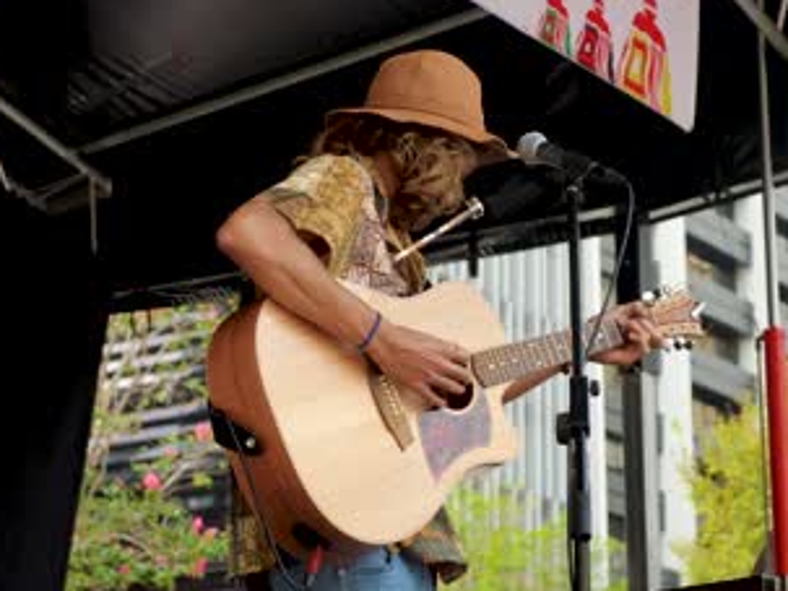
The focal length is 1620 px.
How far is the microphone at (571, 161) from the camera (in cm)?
315.8
